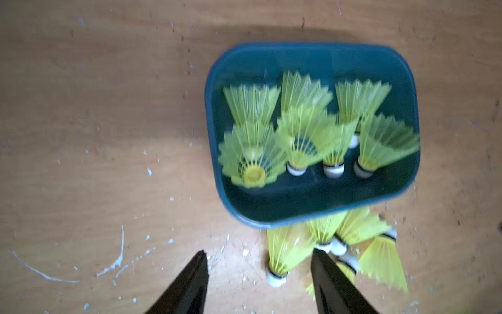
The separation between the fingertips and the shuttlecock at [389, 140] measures 22 centimetres.
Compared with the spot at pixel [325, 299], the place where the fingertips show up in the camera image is higher.
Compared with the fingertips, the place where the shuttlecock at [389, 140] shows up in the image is higher.
